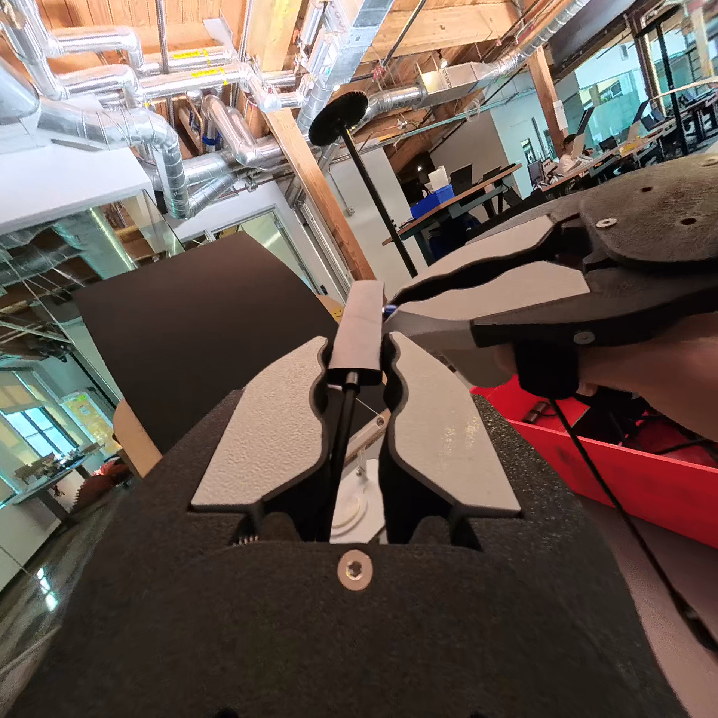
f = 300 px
closer: the black pole stand seen at 379,201 or the red bin seen at 621,470: The red bin
distance from the red bin seen at 621,470 to the black pole stand seen at 379,201: 2.01m
pixel 263,135 camera range: 3.40m
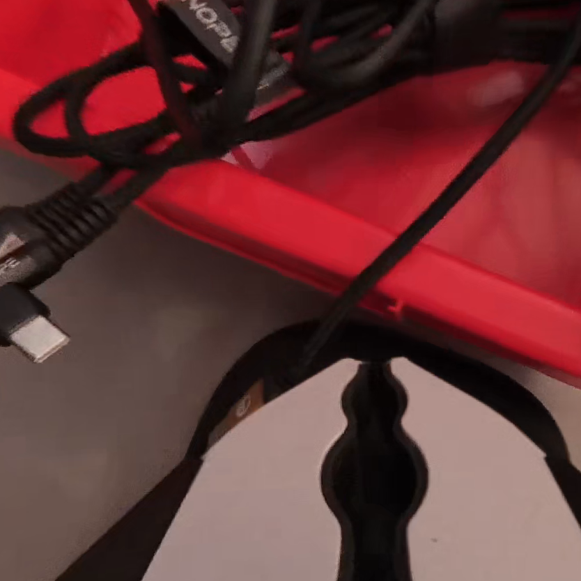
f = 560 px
closer: pixel 150,315 or pixel 145,548: Pixel 145,548
distance from pixel 541,233 to pixel 533,65: 0.06m
pixel 574,455 camera range: 0.17m
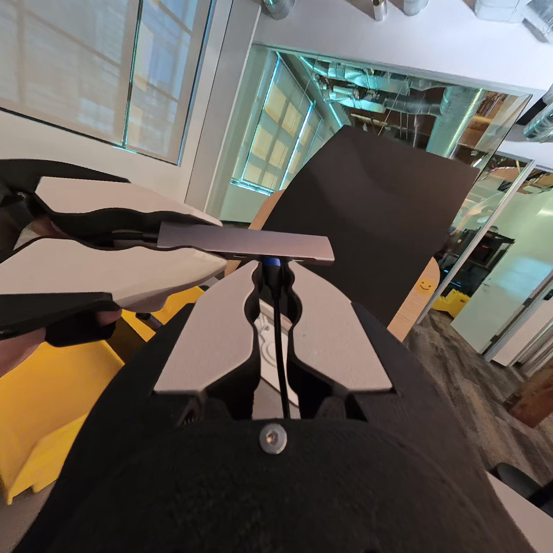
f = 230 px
closer: the black board seen at 374,224 or the yellow bin seen at 60,389: The yellow bin
distance from pixel 399,266 to pixel 415,85: 3.66m
pixel 415,85 camera range: 2.81m
